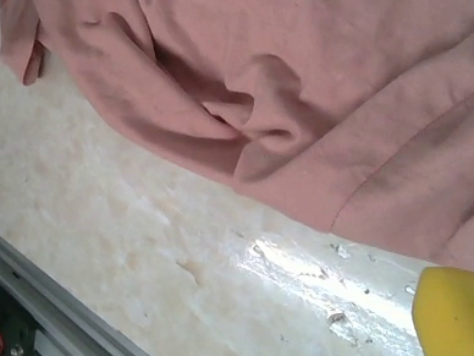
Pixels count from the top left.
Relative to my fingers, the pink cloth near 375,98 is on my right.
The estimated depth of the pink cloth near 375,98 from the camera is 8 inches.
